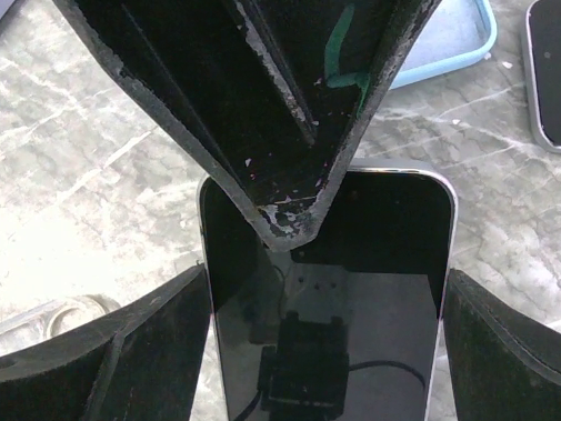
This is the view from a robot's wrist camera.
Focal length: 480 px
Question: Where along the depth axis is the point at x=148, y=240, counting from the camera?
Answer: 22.0 cm

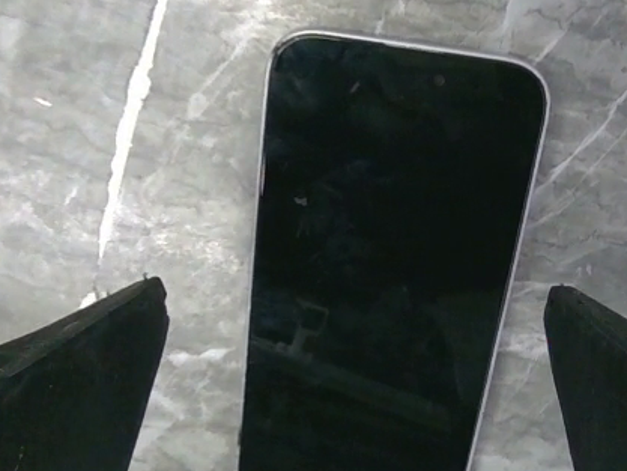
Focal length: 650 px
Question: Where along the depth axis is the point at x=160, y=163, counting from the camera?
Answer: 18.6 cm

